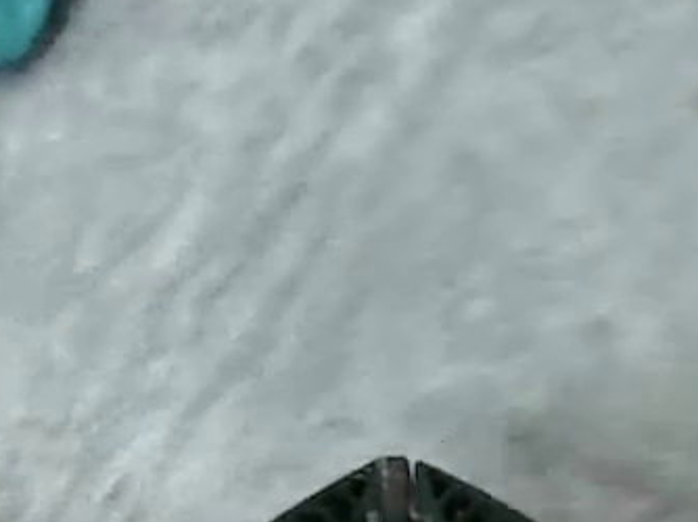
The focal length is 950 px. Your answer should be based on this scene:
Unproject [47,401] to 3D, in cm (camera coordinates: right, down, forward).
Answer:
(-4.9, 2.3, 16.1)

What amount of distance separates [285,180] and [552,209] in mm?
44

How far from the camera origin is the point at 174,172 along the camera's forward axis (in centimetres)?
15.9

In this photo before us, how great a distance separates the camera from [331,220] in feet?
0.519

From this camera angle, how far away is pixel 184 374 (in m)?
0.160

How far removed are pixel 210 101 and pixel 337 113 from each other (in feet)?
0.067

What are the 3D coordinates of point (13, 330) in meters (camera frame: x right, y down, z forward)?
(-0.054, 0.012, 0.161)

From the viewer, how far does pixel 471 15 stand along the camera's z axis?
0.156 meters

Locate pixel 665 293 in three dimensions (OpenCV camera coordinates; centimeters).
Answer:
(5.3, 0.5, 15.5)

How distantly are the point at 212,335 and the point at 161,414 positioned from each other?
16mm

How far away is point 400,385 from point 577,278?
0.035 metres

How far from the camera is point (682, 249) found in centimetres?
15.5

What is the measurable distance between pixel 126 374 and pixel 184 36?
56 millimetres

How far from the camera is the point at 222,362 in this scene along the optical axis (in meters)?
0.159

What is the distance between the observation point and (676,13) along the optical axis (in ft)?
0.508

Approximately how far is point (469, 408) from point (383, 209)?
0.118 ft

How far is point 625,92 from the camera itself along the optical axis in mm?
155

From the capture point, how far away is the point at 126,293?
160 mm
